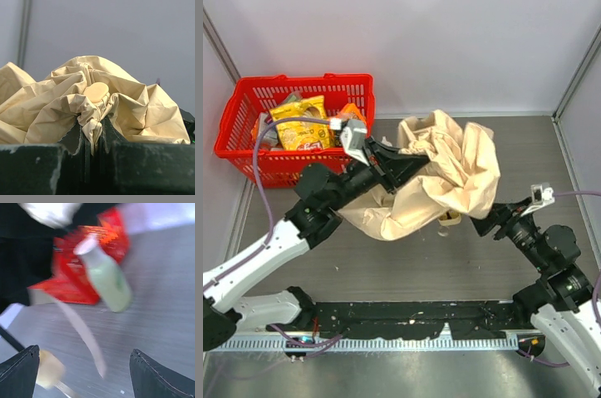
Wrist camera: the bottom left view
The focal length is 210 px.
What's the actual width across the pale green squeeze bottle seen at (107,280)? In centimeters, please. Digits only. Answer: 7.3
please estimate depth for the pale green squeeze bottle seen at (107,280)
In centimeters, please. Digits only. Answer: 45.7
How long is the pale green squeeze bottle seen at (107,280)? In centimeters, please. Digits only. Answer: 18.9
